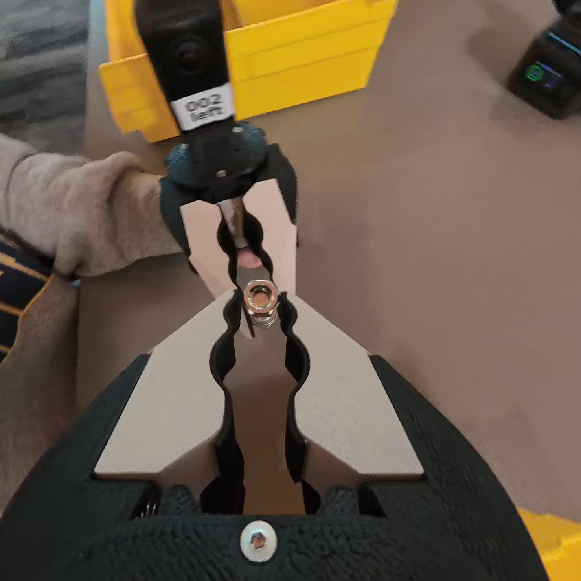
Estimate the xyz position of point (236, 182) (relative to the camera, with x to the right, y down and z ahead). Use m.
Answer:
(-0.039, -0.072, 0.224)

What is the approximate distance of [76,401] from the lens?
0.969 ft

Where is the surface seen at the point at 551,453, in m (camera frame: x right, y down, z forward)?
(0.212, 0.137, 0.269)

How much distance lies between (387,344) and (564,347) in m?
0.149

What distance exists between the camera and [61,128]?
128.6 cm

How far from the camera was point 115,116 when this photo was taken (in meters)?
0.341

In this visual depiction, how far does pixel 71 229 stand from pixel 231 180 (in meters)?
0.179

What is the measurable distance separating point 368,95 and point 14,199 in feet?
1.291

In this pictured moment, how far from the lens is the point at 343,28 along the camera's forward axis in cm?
32.8

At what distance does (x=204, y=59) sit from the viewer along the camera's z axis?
0.621 feet

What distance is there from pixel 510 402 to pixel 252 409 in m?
0.225

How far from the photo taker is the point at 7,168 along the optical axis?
28.8cm

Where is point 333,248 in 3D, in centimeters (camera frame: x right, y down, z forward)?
(4.2, -4.0, 34.0)

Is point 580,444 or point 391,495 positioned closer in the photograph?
point 391,495

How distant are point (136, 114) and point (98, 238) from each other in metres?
0.150

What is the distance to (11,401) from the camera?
0.832 ft

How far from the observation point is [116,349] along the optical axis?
307 millimetres

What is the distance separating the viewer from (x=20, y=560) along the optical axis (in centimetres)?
4.3

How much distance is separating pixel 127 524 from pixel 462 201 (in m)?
0.387
